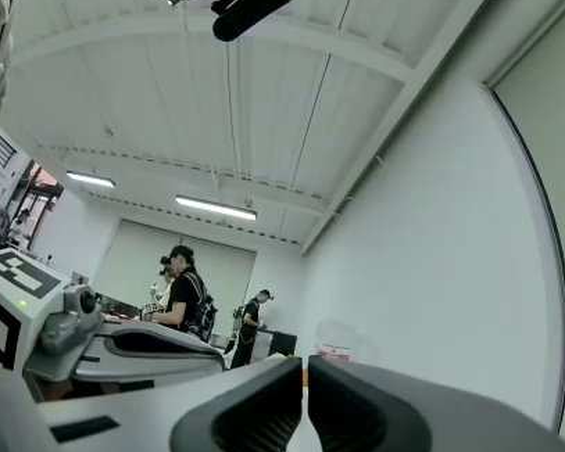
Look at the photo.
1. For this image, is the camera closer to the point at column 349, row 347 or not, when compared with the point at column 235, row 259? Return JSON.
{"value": true}
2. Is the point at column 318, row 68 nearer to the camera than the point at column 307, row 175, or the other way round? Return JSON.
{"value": "point at column 318, row 68"}
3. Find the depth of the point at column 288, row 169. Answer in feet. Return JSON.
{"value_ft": 8.2}
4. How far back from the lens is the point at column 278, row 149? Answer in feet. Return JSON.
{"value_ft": 7.3}
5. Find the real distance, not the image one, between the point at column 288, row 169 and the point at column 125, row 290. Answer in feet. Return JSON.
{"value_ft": 13.8}
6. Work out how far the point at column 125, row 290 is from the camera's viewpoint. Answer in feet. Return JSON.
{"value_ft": 12.7}
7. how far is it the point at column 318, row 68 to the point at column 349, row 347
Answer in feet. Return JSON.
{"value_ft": 6.4}
